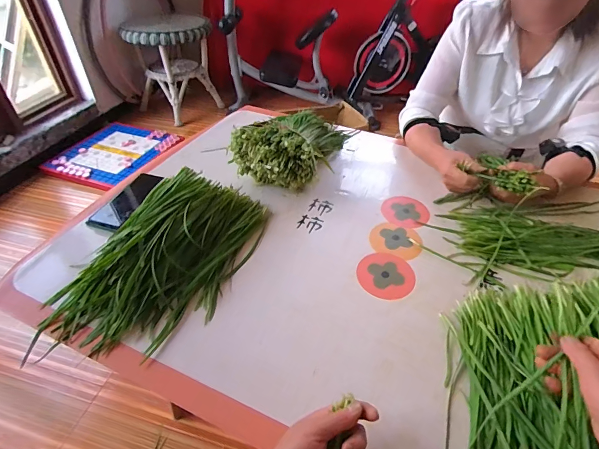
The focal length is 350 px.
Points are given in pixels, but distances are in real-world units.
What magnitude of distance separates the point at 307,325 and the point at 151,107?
2378 mm

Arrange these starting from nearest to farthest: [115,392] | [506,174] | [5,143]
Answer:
[506,174]
[115,392]
[5,143]

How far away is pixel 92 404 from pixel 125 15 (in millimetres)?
2246

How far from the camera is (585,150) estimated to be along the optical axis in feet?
2.566

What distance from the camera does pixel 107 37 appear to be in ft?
7.101

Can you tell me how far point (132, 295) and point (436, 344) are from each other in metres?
0.438

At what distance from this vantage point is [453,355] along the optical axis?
18.99 inches

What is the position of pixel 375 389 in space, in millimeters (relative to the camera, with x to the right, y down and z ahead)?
(96, 210, 449)

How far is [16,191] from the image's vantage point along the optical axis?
5.497 ft

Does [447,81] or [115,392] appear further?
[115,392]

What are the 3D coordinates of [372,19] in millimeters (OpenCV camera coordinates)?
(469, -1310, 2262)

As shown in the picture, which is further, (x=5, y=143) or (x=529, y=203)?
(x=5, y=143)

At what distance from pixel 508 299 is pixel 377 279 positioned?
193mm

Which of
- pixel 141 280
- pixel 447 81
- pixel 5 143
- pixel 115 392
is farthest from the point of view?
pixel 5 143

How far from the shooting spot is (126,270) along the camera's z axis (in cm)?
52.2

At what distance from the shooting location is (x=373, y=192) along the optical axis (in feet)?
2.503

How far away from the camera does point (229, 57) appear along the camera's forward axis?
2.387m

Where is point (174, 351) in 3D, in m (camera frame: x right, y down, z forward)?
(-0.170, 0.173, 0.480)

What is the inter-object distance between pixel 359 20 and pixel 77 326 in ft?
7.898

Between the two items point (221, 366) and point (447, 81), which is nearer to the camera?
point (221, 366)

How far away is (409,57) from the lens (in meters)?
2.374

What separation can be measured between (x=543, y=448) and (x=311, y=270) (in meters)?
0.367

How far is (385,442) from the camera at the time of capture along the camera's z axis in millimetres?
405
